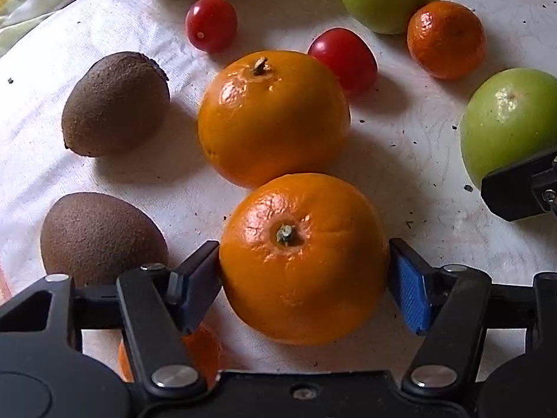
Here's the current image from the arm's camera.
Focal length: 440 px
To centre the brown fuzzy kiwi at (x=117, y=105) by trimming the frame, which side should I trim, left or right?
right
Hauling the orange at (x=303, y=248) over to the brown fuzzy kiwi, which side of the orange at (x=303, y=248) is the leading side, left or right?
left
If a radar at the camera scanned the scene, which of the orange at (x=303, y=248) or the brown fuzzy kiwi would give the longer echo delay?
the brown fuzzy kiwi
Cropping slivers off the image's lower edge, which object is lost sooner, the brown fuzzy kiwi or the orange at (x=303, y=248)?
the orange
